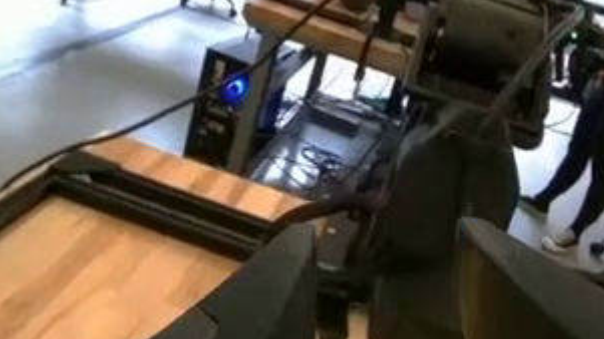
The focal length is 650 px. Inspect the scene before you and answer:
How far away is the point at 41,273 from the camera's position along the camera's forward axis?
2.055ft

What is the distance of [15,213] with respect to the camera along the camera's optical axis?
683 mm

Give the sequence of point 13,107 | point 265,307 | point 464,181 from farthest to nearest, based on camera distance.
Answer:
1. point 13,107
2. point 464,181
3. point 265,307

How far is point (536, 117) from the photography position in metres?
0.350

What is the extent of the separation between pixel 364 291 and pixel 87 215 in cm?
43.9

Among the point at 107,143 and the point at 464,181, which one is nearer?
the point at 464,181

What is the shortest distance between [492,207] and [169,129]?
274.7 centimetres

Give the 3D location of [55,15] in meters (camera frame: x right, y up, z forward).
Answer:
(-1.534, 0.965, 4.041)

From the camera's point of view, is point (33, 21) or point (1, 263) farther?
point (33, 21)

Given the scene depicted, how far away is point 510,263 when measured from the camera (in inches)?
3.39

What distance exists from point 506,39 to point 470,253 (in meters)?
0.287

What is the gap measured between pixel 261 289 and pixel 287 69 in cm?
263.0

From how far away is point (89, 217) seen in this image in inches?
28.67

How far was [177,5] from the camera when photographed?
501.0 cm

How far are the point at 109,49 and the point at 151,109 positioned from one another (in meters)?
0.815

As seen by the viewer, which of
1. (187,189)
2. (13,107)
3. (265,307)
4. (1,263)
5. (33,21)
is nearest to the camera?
(265,307)

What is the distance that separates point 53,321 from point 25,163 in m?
2.048

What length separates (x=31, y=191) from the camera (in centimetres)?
71.6

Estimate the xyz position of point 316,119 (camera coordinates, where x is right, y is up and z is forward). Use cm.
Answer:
(7.1, 24.7, 316.5)

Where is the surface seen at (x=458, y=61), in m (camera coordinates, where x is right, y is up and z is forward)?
(0.090, 0.062, 0.366)

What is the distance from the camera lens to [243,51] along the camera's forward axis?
2.811 meters

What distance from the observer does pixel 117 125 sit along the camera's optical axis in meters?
2.944
